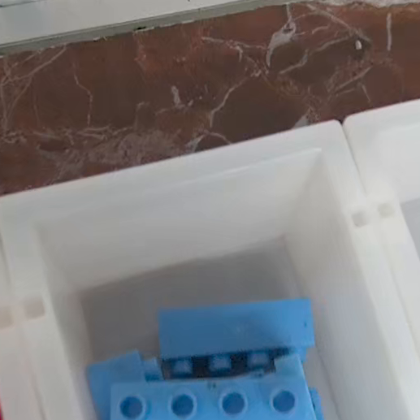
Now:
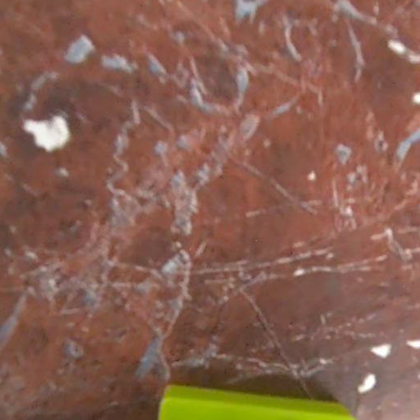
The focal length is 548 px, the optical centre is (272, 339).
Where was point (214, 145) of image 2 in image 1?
out of view
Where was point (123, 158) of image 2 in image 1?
out of view
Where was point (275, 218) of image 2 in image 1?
out of view
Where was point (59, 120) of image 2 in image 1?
out of view
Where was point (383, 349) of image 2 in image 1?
out of view
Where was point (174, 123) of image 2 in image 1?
out of view
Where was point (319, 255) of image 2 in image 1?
out of view
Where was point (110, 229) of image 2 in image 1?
out of view
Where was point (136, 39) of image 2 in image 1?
out of view
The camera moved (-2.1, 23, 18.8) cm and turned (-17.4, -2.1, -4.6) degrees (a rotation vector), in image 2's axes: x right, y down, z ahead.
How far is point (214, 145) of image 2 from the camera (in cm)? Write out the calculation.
Same point in image 1: out of view, so can't triangulate
Depth ~ 9.0 cm
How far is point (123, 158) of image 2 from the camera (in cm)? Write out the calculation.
Same point in image 1: out of view, so can't triangulate
Depth ~ 8.8 cm
